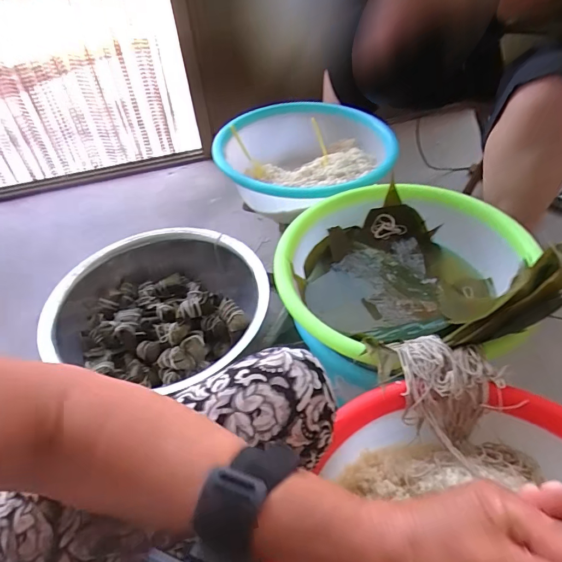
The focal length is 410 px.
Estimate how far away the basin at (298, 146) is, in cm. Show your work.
Edges: (211, 152), (399, 152)
True size ~ 40.7 cm
Size in the image = 399 - 211 = 188 px
Depth = focal length * true size / size in the image = 410 * 40.7 / 188 = 88.8 cm
